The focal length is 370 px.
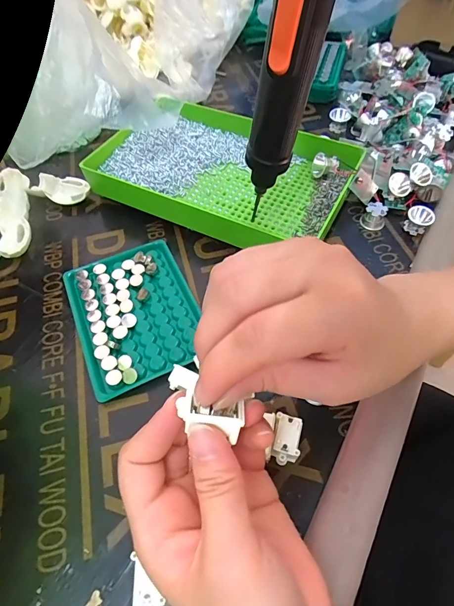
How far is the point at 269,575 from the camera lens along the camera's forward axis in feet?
0.45

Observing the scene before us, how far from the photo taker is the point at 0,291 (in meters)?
0.32

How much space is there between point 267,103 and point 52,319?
23.3 centimetres

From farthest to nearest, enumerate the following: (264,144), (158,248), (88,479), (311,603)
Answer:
(158,248)
(264,144)
(88,479)
(311,603)

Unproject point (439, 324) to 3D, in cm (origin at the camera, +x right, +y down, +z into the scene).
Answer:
(10.9, 1.1, 18.7)

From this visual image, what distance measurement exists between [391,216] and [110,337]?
28.3cm

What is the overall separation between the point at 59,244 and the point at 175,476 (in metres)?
0.26

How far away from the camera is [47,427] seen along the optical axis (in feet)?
0.83

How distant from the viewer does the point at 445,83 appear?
44.7 centimetres

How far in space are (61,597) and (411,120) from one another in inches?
19.62

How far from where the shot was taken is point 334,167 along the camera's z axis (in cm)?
35.8

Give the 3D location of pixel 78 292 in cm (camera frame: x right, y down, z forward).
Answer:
(-12.5, -0.9, 30.7)

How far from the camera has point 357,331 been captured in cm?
13.5

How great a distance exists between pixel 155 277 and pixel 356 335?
0.722ft

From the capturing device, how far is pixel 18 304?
0.31 m

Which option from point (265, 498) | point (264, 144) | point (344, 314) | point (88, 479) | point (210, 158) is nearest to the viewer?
point (344, 314)

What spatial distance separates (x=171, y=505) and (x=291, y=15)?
0.799 ft

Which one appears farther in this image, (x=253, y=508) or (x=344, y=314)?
(x=253, y=508)

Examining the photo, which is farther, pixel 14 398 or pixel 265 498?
pixel 14 398

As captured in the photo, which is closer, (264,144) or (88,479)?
(88,479)

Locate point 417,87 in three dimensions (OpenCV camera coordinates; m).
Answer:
(0.226, -0.256, 0.435)

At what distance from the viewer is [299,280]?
0.14 meters

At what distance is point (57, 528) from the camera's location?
8.66 inches
